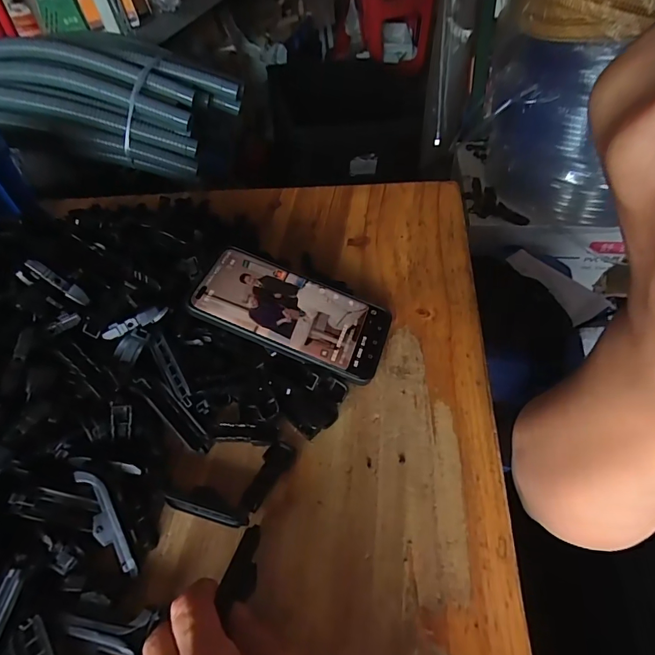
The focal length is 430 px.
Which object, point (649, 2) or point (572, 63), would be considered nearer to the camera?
point (649, 2)

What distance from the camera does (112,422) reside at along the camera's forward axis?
0.992 feet

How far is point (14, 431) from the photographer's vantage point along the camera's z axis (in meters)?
0.267

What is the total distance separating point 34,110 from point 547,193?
2.923ft

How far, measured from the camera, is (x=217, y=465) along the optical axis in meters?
0.319

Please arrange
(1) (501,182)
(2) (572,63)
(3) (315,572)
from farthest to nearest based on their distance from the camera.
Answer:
(1) (501,182), (2) (572,63), (3) (315,572)

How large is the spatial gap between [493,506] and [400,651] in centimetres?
9.9

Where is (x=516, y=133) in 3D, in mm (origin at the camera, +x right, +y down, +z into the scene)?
(353, -363, 785)

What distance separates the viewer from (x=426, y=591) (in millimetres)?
253

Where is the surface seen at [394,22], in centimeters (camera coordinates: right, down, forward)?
(31.8, -143.5, 196.0)

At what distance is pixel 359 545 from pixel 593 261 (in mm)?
854

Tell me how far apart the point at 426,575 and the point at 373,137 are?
1209mm

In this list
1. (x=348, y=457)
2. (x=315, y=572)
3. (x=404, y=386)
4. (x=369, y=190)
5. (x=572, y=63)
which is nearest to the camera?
(x=315, y=572)

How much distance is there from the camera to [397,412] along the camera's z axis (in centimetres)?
33.1

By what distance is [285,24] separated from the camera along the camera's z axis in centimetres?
157.8

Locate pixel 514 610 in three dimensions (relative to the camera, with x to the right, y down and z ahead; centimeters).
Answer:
(10.3, 15.6, 24.0)

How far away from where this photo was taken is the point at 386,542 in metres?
0.273

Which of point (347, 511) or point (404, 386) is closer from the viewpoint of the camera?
point (347, 511)

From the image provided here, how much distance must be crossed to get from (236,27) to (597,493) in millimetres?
1542

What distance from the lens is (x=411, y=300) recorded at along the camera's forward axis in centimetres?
40.5

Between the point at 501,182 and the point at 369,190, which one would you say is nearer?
the point at 369,190

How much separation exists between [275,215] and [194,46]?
869 millimetres

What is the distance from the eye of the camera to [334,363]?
1.124ft
